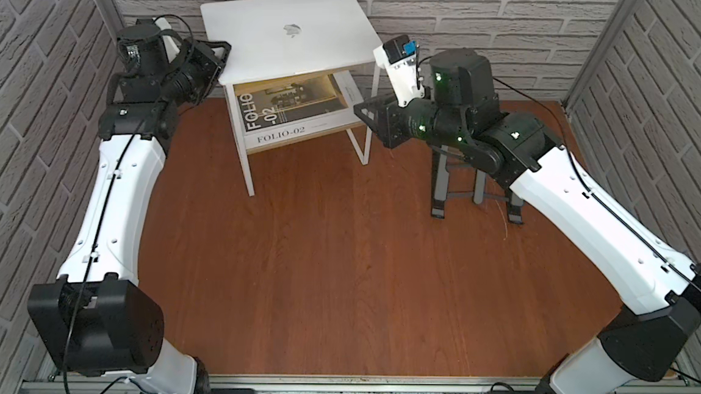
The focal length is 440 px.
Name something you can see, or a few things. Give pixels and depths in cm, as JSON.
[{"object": "Folio magazine book", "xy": [302, 108], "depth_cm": 93.9}, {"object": "black laptop stand", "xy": [442, 162], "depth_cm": 102.1}]
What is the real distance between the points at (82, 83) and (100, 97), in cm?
7.0
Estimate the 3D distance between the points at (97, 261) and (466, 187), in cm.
80.3
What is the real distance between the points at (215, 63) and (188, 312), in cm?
50.7
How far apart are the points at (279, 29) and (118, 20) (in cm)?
48.0
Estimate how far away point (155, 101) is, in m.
0.59
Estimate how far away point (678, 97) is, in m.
0.88
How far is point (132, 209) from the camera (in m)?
0.48
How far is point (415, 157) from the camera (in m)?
1.12
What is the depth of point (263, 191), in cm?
104.0
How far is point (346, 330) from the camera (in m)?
0.84
